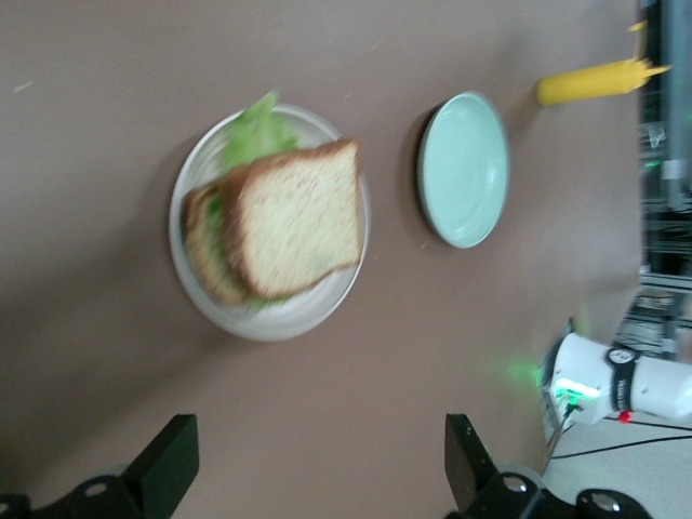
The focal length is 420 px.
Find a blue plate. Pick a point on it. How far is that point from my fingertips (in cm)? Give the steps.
Where the fingertips would meet: pixel (323, 422), depth ≈ 16.4 cm
Blue plate: pixel (465, 150), depth ≈ 57.7 cm
Forward = object depth - fingertip depth = 57.7 - 16.4 = 41.3 cm
Right of the fingertips ≈ 17.0 cm
Down from the fingertips ≈ -21.9 cm
Straight-line distance = √(forward² + right² + down²) = √(41.3² + 17.0² + (-21.9)²) = 49.7 cm
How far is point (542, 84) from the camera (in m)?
0.708
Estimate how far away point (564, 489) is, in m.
0.917
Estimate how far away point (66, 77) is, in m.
0.273
